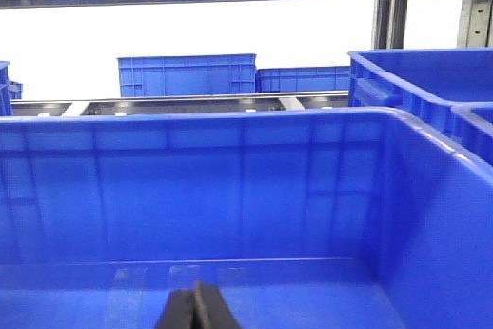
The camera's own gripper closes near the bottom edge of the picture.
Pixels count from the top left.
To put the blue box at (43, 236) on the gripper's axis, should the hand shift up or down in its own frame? Move the gripper down.
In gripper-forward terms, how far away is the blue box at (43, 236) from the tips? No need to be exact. 33 cm ahead.
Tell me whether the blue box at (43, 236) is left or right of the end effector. Easy: left.
